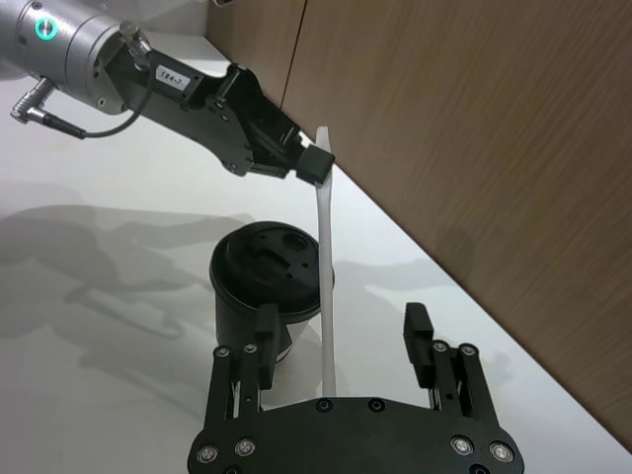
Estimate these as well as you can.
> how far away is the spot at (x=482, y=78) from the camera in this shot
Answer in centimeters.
Estimated at 39.7 centimeters.
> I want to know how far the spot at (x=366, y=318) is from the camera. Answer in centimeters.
The camera is 39.2 centimeters from the spot at (x=366, y=318).
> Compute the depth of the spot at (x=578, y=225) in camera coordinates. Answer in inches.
14.0 inches or so.
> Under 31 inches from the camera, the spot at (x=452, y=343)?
Yep.
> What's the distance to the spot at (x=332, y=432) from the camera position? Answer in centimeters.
Estimated at 11.3 centimeters.
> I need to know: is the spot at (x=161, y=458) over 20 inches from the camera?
Nope.
